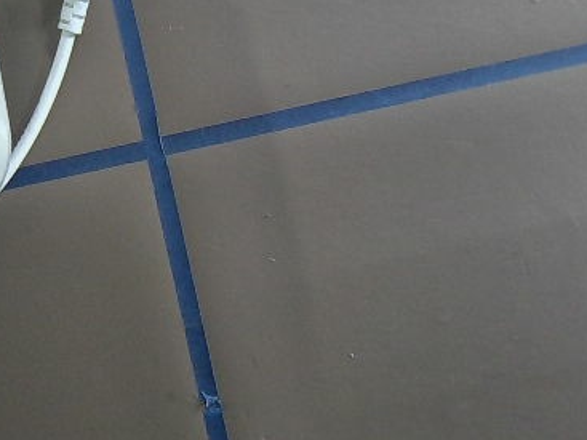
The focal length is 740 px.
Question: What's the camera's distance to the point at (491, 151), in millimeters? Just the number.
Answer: 389

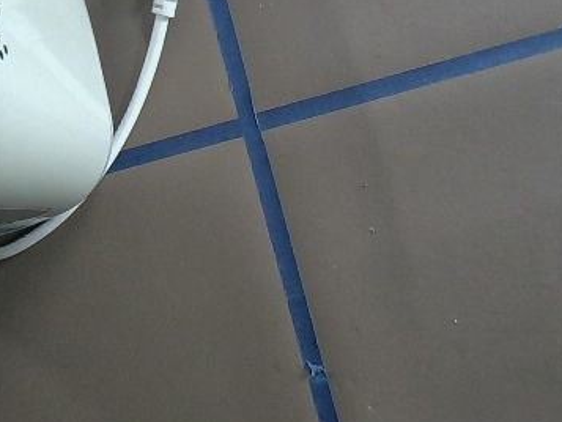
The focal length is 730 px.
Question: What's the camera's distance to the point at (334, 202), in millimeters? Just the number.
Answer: 378

